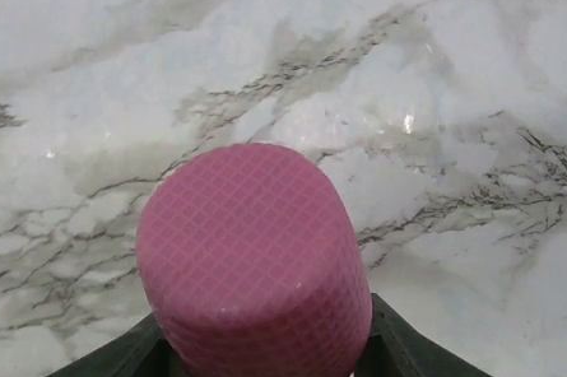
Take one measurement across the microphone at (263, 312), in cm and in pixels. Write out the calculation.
True size ≈ 3.9 cm
Edges: (169, 342), (366, 281)
Size in pixels = √((366 - 169)² + (342 - 281)²) = 206 px
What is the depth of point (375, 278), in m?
0.273
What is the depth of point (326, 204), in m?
0.090
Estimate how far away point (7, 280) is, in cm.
24.8
